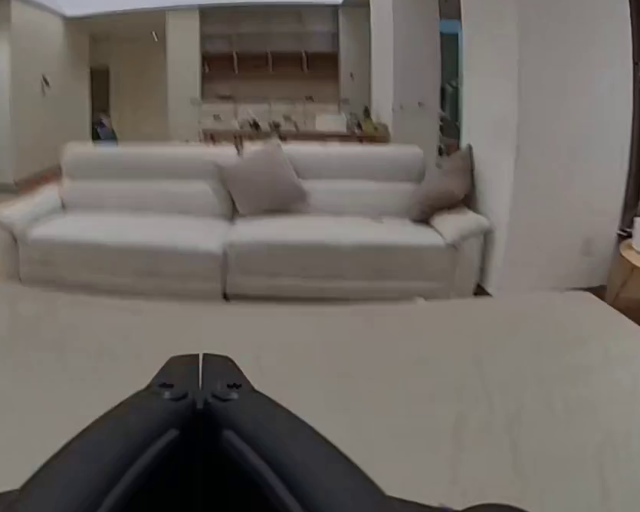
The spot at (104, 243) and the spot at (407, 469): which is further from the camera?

spot at (104, 243)

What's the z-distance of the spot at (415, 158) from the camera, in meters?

2.66

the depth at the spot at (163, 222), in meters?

2.35

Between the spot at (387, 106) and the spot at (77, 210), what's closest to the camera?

spot at (77, 210)

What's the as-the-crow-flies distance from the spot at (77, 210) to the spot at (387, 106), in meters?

2.87

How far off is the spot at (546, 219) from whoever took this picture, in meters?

2.06

